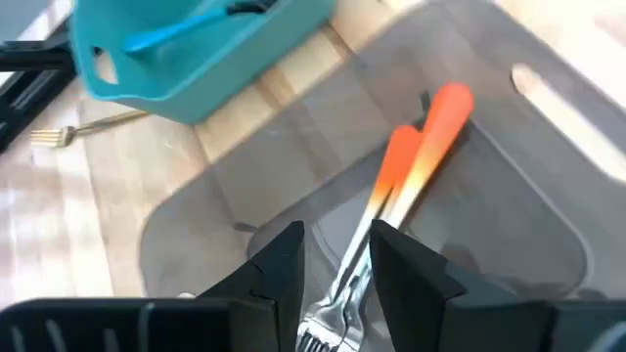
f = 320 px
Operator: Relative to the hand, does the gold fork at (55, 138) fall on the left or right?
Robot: left
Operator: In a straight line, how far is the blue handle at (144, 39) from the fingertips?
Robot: 27.9 cm
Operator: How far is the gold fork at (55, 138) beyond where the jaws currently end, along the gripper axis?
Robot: 27.4 cm
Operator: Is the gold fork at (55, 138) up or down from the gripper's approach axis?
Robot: down
